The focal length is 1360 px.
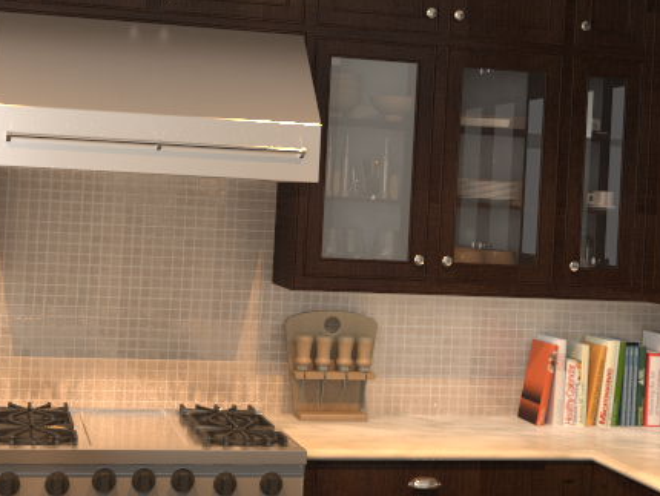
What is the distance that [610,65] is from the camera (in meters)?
4.41

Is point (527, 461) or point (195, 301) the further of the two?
point (195, 301)

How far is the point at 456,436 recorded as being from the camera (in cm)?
424

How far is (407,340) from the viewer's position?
4607 mm

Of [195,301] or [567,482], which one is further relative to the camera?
[195,301]

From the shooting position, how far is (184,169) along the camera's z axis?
3.80 meters

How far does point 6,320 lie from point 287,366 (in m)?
0.92

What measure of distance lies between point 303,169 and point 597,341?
1370 millimetres

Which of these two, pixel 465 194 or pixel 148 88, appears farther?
pixel 465 194

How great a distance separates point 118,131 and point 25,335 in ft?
2.95

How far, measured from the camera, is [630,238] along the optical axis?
446cm

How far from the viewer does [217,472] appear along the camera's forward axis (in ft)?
12.5

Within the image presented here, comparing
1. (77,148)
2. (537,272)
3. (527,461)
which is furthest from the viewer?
(537,272)

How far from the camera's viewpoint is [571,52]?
4381 millimetres

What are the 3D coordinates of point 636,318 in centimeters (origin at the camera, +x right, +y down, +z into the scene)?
(108, 25, 481)

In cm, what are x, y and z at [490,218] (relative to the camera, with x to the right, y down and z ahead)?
(51, -9, 435)

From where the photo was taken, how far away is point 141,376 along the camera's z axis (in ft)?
14.4

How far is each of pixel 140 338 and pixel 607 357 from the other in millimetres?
1556

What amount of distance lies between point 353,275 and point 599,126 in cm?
96

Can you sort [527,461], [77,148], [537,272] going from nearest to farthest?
[77,148]
[527,461]
[537,272]

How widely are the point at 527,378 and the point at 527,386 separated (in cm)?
3

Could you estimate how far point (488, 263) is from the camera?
4.35m

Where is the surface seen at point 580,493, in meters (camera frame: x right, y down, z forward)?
(0.76, 0.74, 4.12)
